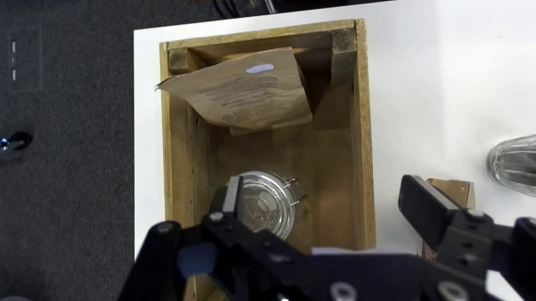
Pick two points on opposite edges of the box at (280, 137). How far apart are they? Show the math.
Actual size ≈ 21.6 cm
Edge pixels: (164, 143), (370, 134)
Size in pixels = √((370 − 164)² + (143 − 134)²) = 206 px
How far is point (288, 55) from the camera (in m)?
0.237
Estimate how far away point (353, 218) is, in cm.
40.1
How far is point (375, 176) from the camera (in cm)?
40.3
